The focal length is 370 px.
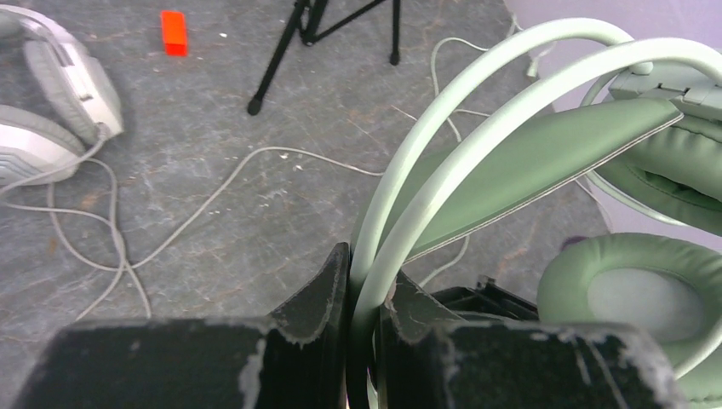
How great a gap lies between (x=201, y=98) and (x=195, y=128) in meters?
0.046

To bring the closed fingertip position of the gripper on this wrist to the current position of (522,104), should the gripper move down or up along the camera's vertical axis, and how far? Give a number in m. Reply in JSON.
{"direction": "up", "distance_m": 0.041}

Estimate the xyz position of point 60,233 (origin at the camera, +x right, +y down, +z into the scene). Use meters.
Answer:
(-0.324, 0.029, 0.385)

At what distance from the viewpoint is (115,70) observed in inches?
18.05

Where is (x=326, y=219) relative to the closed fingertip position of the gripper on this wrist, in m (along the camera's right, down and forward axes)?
(-0.054, 0.001, 0.359)

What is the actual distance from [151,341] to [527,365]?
0.110 ft

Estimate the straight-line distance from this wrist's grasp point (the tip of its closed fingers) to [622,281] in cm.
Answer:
14.6

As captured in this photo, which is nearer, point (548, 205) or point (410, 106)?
point (410, 106)

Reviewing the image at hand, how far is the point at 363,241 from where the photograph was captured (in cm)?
10.1

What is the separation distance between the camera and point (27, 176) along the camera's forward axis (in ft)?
1.113

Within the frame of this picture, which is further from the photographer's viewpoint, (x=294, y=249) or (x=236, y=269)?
(x=294, y=249)

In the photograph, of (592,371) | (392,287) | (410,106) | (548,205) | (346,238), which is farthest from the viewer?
(548,205)

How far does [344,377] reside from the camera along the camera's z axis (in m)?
0.097

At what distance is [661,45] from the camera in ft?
0.302

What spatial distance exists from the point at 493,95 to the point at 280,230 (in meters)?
0.500

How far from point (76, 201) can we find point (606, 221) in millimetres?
876

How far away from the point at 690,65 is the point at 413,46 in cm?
62.5

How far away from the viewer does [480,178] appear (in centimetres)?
10.8

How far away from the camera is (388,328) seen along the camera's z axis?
7.3 centimetres

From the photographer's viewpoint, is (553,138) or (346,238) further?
(346,238)

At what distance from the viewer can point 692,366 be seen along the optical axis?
6.33 inches

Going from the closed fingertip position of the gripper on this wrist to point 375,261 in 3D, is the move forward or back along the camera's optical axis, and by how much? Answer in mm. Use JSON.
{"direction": "back", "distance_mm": 56}

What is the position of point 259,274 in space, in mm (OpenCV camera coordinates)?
(-132, 85, 453)

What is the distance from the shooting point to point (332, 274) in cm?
10.9

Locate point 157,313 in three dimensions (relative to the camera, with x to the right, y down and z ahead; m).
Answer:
(-0.229, 0.119, 0.399)

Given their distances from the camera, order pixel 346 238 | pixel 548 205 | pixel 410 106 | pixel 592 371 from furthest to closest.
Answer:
pixel 548 205 → pixel 410 106 → pixel 346 238 → pixel 592 371

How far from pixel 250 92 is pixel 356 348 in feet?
1.629
